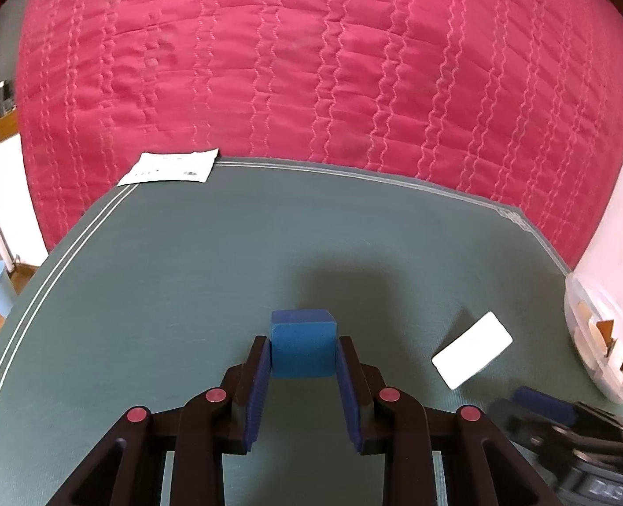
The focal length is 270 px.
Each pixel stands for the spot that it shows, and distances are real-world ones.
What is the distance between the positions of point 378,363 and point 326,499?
9.8 cm

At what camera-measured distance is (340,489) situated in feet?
0.336

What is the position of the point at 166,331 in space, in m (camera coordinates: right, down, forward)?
(-0.102, 0.054, 0.165)

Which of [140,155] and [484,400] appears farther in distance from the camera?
[140,155]

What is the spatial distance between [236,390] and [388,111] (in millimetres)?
459

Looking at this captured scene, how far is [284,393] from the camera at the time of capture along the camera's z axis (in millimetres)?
146

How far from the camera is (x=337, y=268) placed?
0.799 feet

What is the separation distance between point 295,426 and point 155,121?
49.1 cm

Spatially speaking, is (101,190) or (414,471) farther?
(101,190)

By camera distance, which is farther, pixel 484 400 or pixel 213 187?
pixel 213 187

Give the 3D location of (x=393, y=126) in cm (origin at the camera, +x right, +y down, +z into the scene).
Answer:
(14.1, -21.9, 41.7)

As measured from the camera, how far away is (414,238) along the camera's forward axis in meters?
0.305

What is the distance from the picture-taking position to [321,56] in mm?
345

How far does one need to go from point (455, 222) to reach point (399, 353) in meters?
0.261

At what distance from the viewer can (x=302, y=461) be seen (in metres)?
0.114

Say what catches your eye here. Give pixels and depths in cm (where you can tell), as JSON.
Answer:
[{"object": "white wall", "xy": [621, 210]}, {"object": "green mat", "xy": [172, 294], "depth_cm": 19.3}, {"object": "white paper slip", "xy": [170, 168], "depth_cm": 36.4}, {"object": "red quilted backdrop", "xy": [304, 74], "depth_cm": 36.2}, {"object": "blue block", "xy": [303, 342], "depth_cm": 12.1}]

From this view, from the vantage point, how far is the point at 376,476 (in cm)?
10.9

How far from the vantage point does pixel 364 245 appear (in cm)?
27.7
